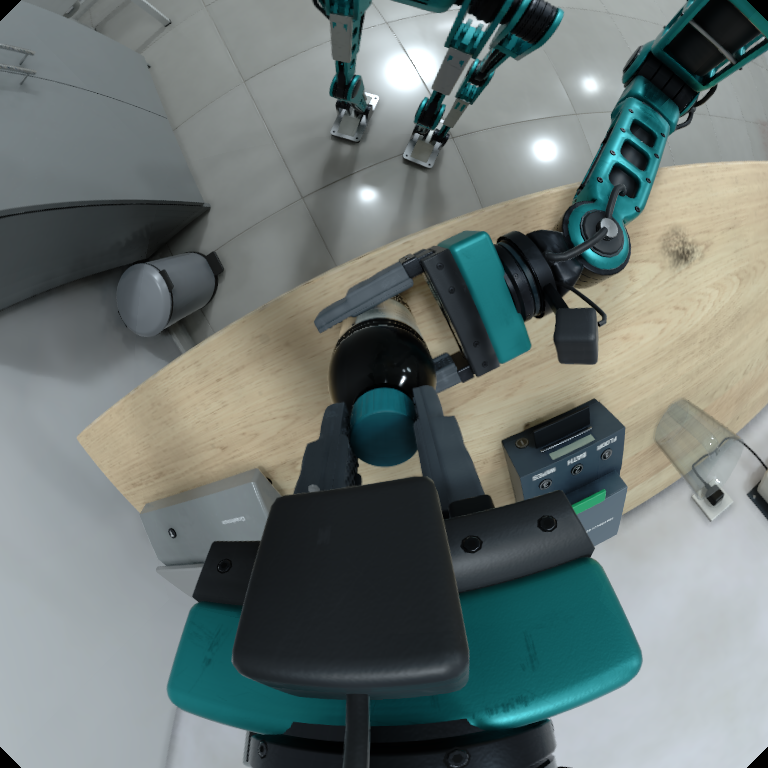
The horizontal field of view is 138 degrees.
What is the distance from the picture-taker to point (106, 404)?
72.0cm

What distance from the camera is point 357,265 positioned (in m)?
0.294

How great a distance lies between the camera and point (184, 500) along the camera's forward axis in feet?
1.294

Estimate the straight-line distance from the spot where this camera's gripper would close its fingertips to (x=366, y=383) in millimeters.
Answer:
20

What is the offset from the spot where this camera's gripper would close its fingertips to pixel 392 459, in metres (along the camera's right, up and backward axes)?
(0.004, -0.018, 0.012)

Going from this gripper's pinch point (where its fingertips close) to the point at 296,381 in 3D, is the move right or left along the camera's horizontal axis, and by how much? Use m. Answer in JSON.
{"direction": "left", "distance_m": 0.099}

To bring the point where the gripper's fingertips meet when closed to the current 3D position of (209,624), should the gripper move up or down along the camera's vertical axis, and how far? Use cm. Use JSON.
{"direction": "down", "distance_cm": 3.6}

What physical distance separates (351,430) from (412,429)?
1.05 inches

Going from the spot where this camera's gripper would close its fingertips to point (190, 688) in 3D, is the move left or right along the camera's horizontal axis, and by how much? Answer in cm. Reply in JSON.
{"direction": "left", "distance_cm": 3.9}

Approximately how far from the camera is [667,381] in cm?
36.6

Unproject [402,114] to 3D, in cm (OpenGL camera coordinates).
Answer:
(6.7, 97.9, -86.4)

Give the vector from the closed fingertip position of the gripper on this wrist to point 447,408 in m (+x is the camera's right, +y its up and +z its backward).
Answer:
(0.075, -0.012, -0.214)

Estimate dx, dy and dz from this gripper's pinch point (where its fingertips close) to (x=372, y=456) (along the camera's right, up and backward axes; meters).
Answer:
(-0.005, -0.016, 0.013)

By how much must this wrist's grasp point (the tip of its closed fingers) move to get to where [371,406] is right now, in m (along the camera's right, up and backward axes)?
(-0.006, 0.007, 0.020)

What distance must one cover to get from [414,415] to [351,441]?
1.20 inches

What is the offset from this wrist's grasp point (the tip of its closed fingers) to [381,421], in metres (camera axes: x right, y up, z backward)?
(-0.001, 0.001, 0.022)

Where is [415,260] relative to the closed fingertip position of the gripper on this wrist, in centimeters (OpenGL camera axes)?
(2.0, 9.8, -4.0)

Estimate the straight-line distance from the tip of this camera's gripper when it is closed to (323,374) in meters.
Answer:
0.202

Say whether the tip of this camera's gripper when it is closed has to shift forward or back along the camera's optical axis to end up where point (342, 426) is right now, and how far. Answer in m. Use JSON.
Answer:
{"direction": "back", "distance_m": 0.022}

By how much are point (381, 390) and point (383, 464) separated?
1.37 inches
